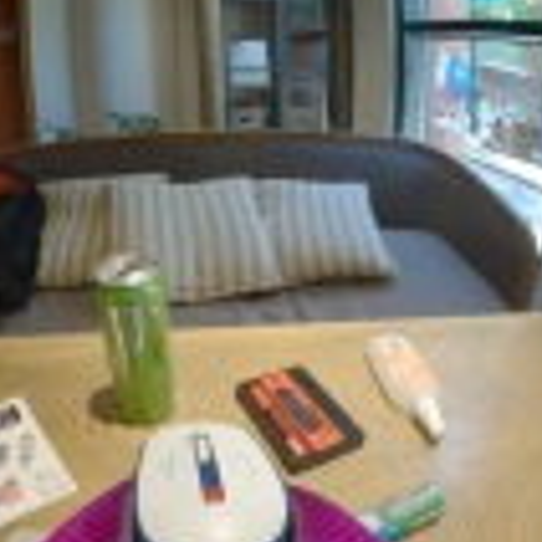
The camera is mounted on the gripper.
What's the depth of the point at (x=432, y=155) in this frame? 141.9 centimeters
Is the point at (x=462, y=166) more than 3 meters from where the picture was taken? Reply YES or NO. NO
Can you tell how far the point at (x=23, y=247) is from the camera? 109.6 centimeters
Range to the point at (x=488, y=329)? 58.0 centimeters
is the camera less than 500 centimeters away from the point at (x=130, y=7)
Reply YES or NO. YES
